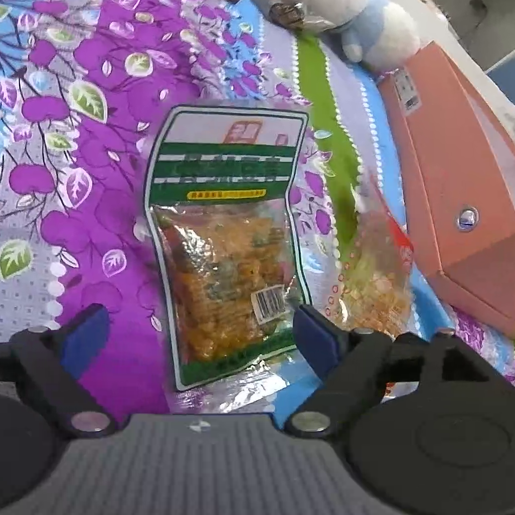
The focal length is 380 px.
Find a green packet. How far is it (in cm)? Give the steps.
Position in the image: (223, 166)
Endpoints: (225, 106), (228, 374)
Size in the image = √((228 - 225)² + (374 - 106)²) = 268 px
True size ≈ 13.2 cm
Distance = focal length × true size / size in the image = 380 × 13.2 / 268 = 18.7 cm
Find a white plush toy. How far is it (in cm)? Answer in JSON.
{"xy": [378, 33], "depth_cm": 40.9}
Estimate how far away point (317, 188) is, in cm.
27.9
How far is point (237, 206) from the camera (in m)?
0.204
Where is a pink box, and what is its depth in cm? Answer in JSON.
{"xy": [480, 233], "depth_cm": 26.0}
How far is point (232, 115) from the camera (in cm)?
17.4
